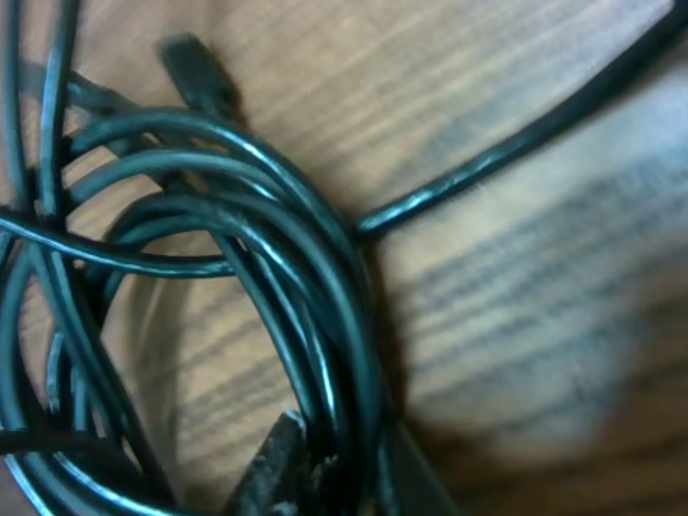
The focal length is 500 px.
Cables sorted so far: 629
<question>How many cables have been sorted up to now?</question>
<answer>629 cables</answer>
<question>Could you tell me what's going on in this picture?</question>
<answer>A dark, glossy cable is gathered into a messy bundle on a brown surface with a wood grain pattern. One stretch of it runs off toward the upper right, and the picture is somewhat blurry.</answer>
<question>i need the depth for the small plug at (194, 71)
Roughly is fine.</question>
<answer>13 centimeters, roughly.</answer>
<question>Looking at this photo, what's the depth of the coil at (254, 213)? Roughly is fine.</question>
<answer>The camera is 10 centimeters from the coil at (254, 213).</answer>
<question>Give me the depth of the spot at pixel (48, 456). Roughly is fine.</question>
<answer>The spot at pixel (48, 456) sits about 12 centimeters away.</answer>
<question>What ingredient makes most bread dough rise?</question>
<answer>Yeast</answer>
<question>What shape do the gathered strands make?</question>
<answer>They curve around into rough, rounded loops.</answer>
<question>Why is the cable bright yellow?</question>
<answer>It isn't yellow; it's dark, nearly black.</answer>
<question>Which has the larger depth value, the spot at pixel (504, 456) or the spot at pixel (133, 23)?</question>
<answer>That would be the spot at pixel (133, 23).</answer>
